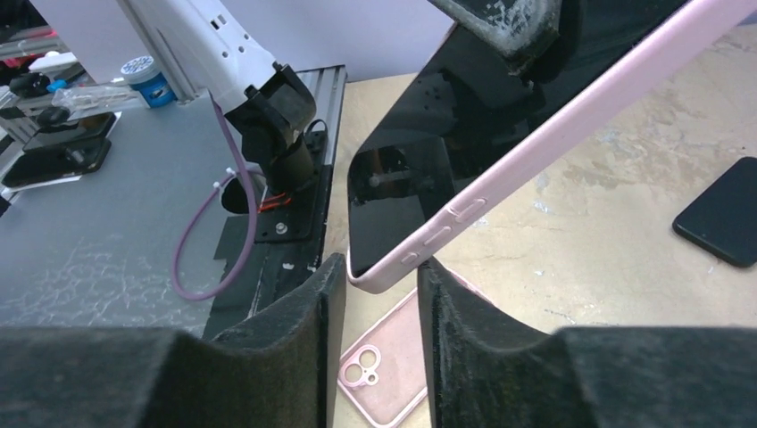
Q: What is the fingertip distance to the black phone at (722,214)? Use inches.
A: 15.9 inches
